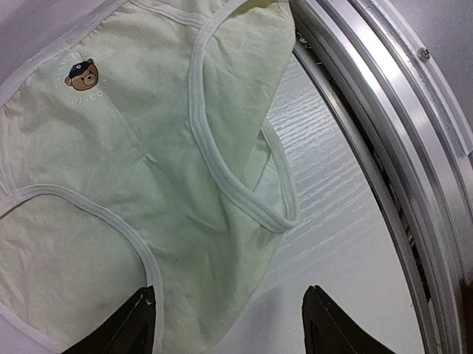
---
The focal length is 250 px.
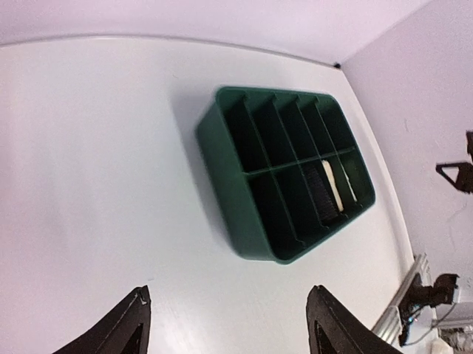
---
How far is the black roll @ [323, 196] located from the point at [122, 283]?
318 mm
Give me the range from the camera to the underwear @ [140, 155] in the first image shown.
133 mm
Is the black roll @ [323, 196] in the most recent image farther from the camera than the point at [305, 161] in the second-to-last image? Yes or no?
yes
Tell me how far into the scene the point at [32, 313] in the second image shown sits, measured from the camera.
181 mm
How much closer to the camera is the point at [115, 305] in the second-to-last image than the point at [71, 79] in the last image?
163 mm
